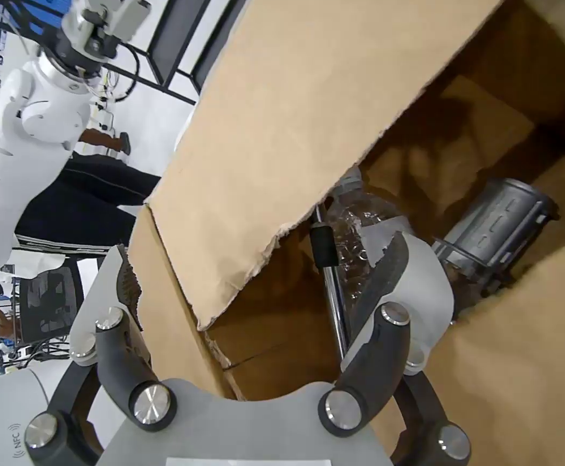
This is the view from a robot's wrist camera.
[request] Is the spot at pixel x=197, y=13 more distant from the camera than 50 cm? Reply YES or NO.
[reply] YES
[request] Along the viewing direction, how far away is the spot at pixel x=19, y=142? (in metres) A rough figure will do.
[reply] 0.32 m
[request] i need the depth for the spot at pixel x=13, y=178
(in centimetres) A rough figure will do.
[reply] 35 cm
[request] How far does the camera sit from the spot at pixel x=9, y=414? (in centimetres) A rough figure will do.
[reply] 27 cm
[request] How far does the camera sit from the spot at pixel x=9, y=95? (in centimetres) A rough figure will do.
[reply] 28 cm
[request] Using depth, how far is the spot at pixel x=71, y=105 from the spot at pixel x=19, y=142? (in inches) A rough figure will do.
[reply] 4 in
